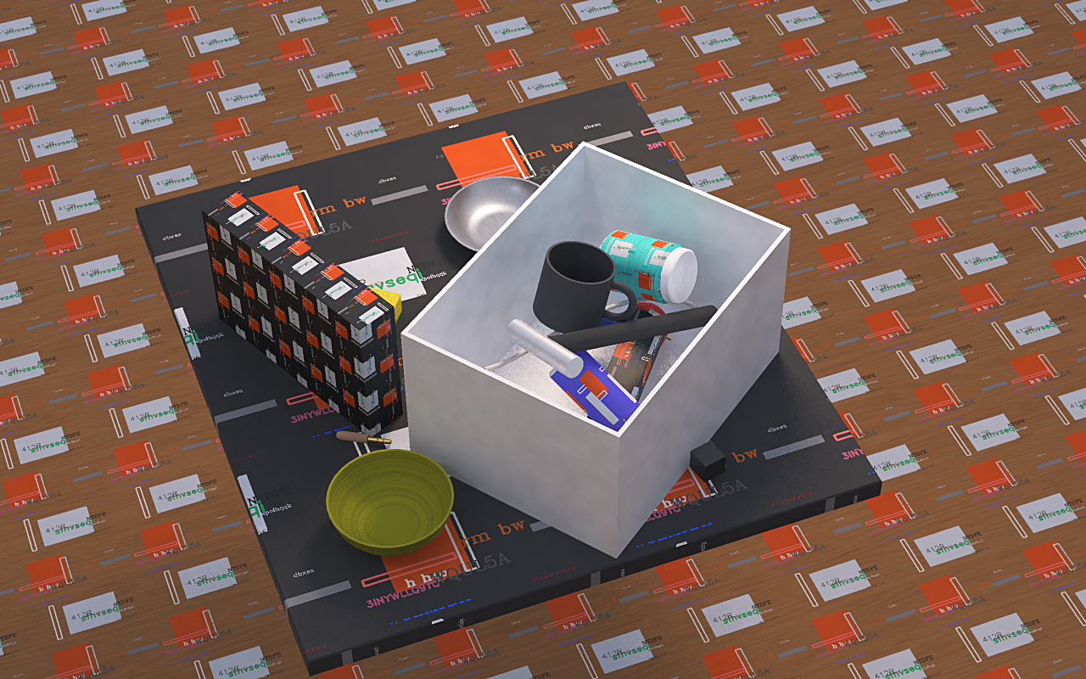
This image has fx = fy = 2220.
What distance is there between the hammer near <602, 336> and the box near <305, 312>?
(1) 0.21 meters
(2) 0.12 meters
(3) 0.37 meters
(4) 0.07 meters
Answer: 3
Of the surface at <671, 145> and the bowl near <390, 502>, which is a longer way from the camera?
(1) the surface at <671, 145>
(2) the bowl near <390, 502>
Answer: 1
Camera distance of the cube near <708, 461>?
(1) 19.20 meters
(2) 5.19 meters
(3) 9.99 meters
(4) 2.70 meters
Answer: 4
